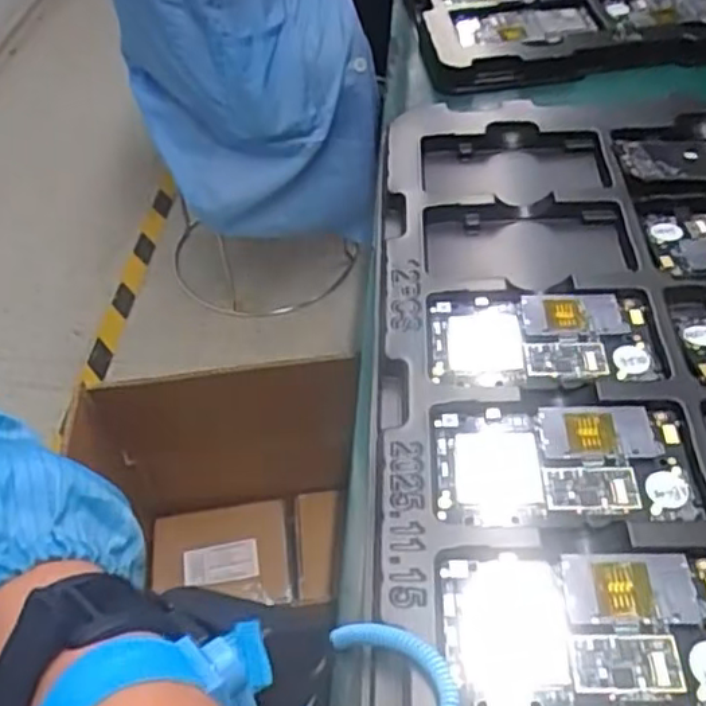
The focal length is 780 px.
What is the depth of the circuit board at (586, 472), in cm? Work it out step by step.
Edge pixels: (434, 470), (695, 462)
Actual size ≈ 13.3 cm
Apparent size = √((695 - 434)² + (470 - 462)²) = 261 px
Distance from the camera = focal length × actual size / apparent size = 780 × 13.3 / 261 = 39.7 cm
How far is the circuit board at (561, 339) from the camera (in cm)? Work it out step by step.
Edge pixels: (428, 340), (654, 336)
Actual size ≈ 13.2 cm
Apparent size = √((654 - 428)² + (340 - 336)²) = 226 px
Distance from the camera = focal length × actual size / apparent size = 780 × 13.2 / 226 = 45.6 cm
